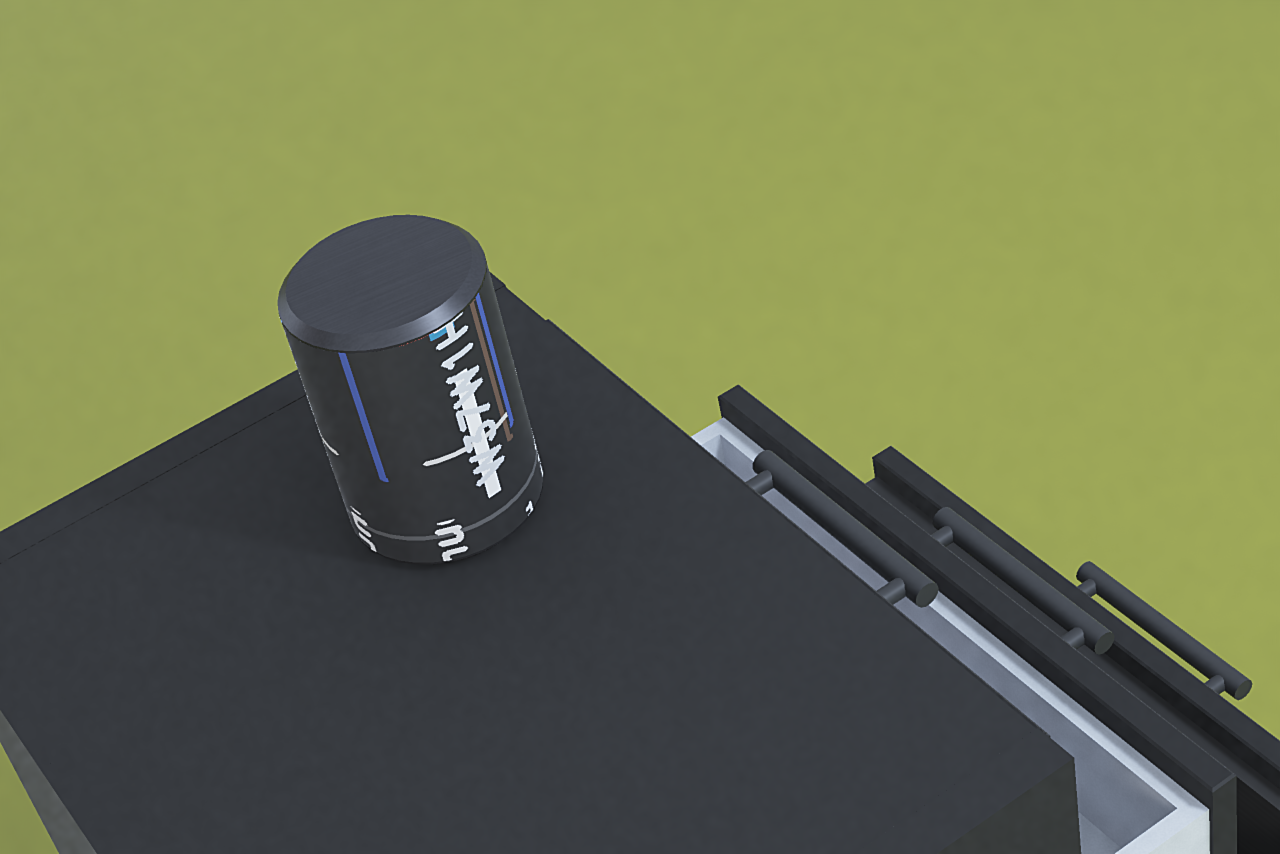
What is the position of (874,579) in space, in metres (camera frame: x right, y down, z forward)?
(0.100, 0.065, 1.005)

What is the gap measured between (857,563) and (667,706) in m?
0.24

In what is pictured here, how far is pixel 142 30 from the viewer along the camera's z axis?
84.09 inches

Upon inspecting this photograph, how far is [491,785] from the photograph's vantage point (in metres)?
0.78

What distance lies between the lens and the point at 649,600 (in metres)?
0.83

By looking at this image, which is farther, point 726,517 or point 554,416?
point 554,416

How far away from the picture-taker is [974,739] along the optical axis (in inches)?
29.81

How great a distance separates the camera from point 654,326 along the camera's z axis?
1691 millimetres

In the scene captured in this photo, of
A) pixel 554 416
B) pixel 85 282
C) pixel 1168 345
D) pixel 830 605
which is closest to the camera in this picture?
pixel 830 605

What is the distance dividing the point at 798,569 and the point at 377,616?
15.2cm

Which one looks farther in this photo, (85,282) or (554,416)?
(85,282)

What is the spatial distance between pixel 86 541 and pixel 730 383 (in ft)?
2.56

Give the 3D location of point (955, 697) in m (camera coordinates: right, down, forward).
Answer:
(0.103, 0.089, 0.772)

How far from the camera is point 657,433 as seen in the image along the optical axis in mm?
894

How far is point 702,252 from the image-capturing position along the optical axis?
1746 mm

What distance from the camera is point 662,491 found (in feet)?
2.85

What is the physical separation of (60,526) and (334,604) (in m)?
0.13

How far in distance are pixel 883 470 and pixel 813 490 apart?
23.4 centimetres

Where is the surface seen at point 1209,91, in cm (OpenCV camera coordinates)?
(43.3, -25.5, 178.9)

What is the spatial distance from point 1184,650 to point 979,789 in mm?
359

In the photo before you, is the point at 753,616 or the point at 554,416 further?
the point at 554,416

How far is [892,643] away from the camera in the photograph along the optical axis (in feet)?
2.60

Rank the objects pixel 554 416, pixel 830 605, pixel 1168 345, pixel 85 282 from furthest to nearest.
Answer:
pixel 85 282, pixel 1168 345, pixel 554 416, pixel 830 605
